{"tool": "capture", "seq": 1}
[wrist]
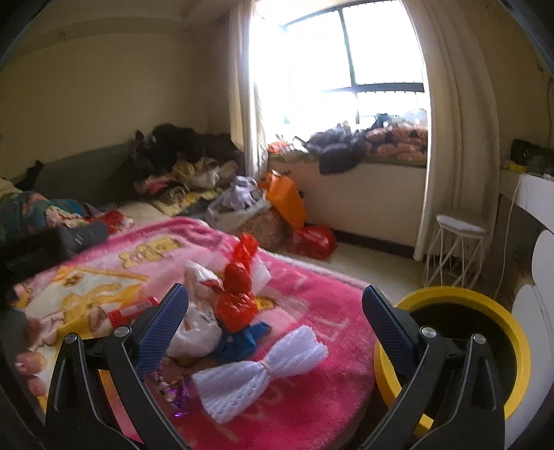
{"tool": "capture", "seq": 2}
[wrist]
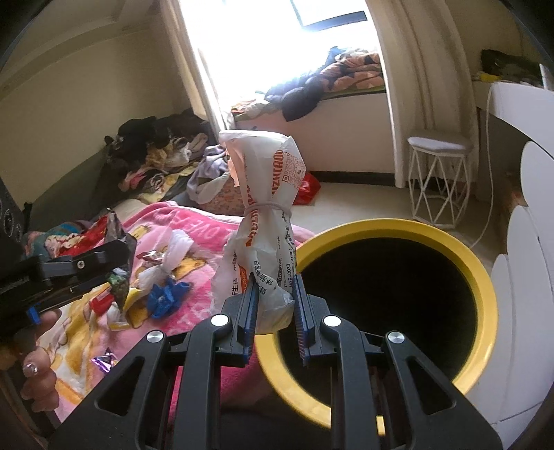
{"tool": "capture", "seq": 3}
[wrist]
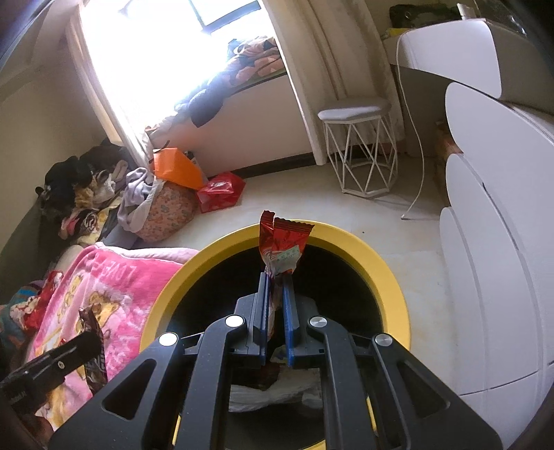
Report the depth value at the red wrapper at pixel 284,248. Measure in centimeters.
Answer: 11.7 cm
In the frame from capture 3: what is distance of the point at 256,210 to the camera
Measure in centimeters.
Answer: 127.7 cm
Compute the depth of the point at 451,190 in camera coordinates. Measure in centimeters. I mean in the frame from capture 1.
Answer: 91.2 cm
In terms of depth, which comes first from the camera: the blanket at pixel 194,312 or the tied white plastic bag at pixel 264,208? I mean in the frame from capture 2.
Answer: The tied white plastic bag
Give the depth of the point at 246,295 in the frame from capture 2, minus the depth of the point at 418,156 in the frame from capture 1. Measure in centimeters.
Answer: -96.4 cm
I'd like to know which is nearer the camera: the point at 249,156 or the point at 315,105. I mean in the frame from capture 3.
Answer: The point at 315,105
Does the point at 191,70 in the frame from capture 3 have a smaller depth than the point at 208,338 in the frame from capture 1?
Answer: Nope
